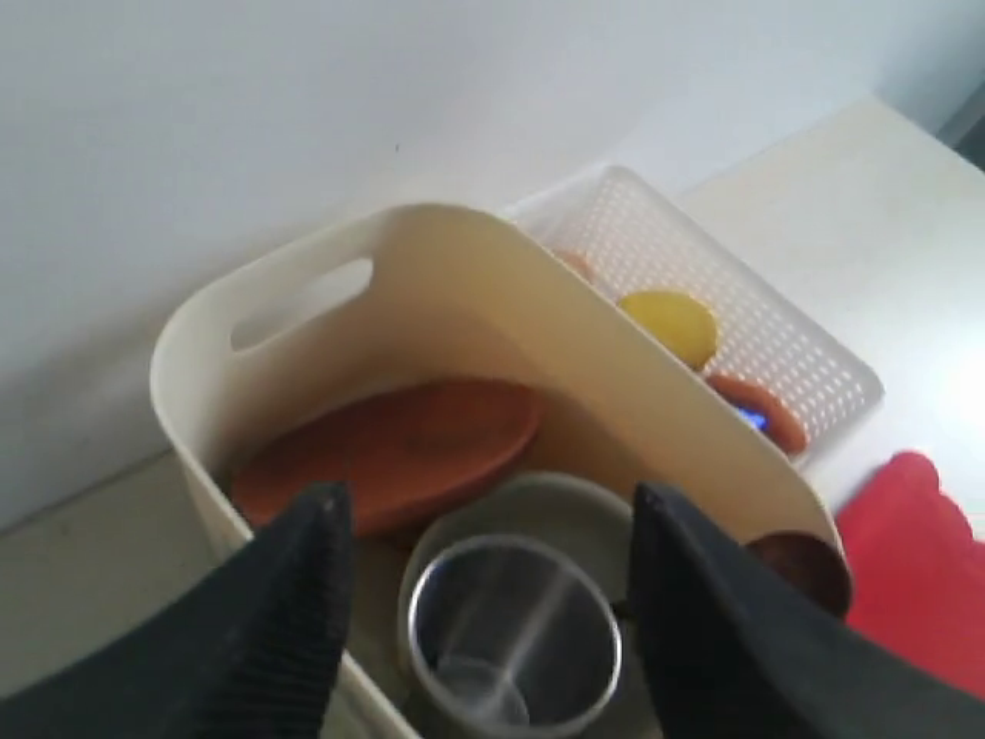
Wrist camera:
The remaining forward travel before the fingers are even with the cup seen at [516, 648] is 160 mm.
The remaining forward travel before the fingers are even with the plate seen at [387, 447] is 217 mm.
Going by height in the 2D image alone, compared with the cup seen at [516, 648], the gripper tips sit higher.
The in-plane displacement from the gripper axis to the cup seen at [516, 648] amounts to 10 mm right and 170 mm down.
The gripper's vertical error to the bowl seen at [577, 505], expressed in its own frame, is 120 mm down.
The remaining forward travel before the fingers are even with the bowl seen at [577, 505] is 192 mm.
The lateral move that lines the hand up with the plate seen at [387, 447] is 51 mm left.
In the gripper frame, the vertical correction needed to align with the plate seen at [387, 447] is 104 mm down.
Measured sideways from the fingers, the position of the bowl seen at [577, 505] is 38 mm right.
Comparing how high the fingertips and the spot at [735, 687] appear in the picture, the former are higher.
